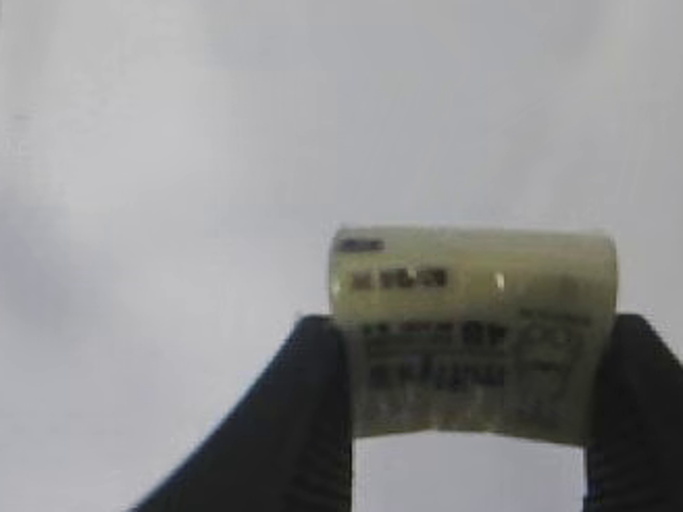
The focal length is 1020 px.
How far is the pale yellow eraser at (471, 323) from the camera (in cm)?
11.6
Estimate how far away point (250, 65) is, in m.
0.20
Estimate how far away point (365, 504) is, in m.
0.21
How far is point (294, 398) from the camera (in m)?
0.10
